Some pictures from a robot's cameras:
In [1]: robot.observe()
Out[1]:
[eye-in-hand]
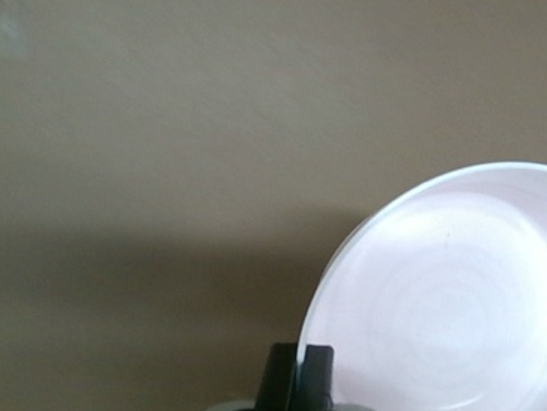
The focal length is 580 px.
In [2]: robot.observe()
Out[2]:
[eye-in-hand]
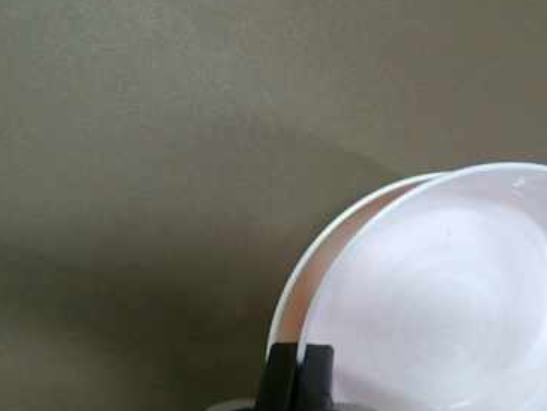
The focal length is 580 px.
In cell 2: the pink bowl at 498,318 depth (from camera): 201 mm
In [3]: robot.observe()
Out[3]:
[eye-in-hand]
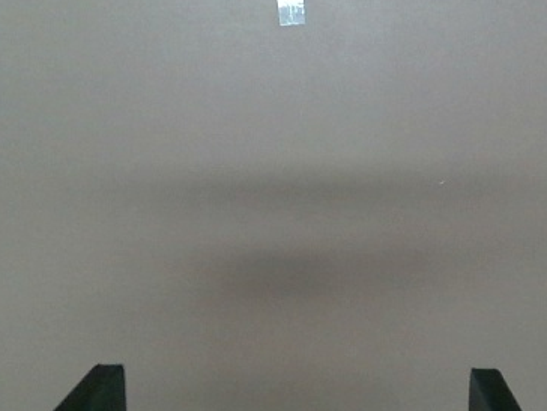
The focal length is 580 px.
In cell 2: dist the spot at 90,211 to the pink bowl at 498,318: 147 mm
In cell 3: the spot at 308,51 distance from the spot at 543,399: 435 mm
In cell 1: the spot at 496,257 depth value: 193 mm
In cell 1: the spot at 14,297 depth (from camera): 299 mm
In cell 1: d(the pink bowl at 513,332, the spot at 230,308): 155 mm
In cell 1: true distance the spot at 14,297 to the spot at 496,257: 228 mm
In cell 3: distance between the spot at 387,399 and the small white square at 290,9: 408 mm
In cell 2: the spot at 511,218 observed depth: 189 mm
